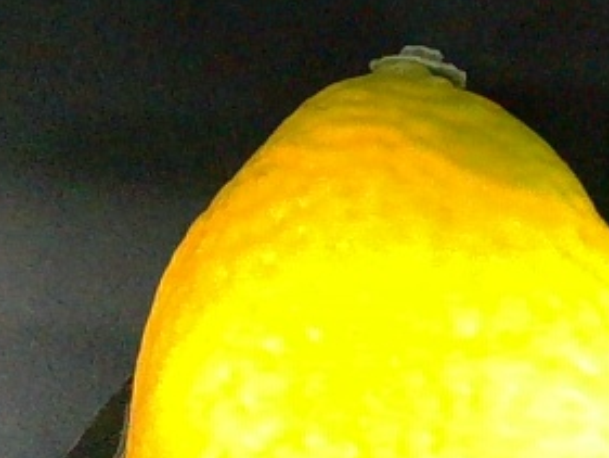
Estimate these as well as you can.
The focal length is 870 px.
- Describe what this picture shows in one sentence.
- A close-up of a bright yellow lemon, stem end up, against a dark grey background.
- Say the depth of the spot at pixel (55,335). (Unit: millimetres)
- ~122 millimetres
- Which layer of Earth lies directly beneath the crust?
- The mantle
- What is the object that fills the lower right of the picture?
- A lemon
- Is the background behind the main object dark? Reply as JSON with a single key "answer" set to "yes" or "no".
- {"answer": "yes"}
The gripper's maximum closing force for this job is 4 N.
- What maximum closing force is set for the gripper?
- The maximum closing force is set to 4 N.
- Find the distance between the spot at pixel (436,406) and the camera. (Unit: millimetres)
- ~62 millimetres
- Camera-to-lemon @ (404,422) range? (Unit: millimetres)
- ~62 millimetres
- which is nearer, the spot at pixel (467,383) or the spot at pixel (74,317)
- the spot at pixel (467,383)
